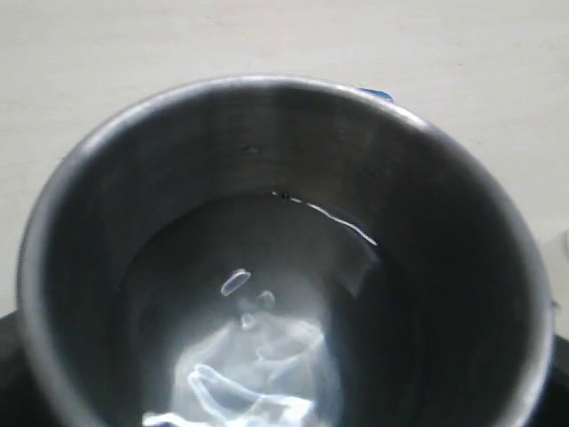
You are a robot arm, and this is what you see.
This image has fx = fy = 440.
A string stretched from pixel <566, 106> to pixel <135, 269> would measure 14 in.
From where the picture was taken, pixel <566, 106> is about 13 in away.
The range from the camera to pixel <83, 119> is 10 in.
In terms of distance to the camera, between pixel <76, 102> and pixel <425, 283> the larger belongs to pixel <76, 102>.
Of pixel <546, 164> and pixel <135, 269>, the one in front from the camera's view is pixel <135, 269>.
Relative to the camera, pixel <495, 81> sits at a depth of 14 in.
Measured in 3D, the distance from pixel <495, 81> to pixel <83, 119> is 12 in.
